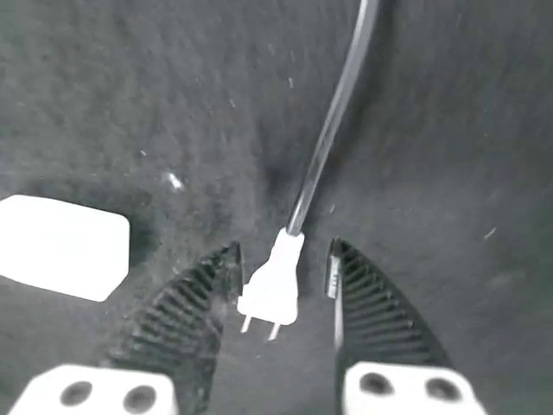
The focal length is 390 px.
Determine the additional camera distance of point column 159, row 81 over point column 365, row 359. (Unit: inches)
1.9
I'd like to know the distance between point column 498, row 356 and point column 447, row 382. (Unit: inches)
4.5
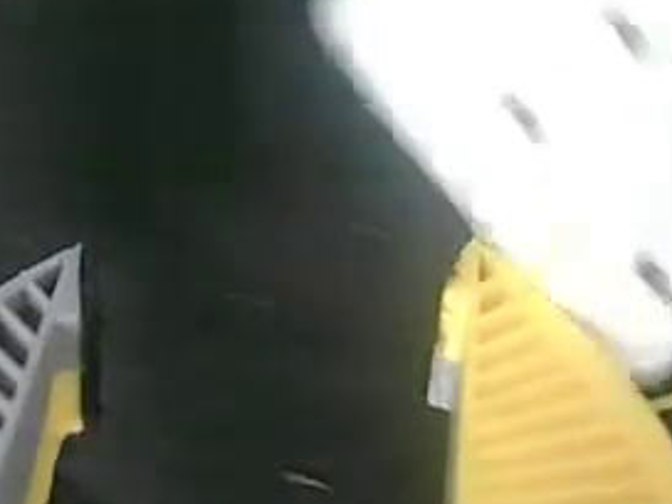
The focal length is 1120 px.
I'd like to know the distance between point column 315, row 285 and point column 601, row 11. (Unit: inches)
1.8
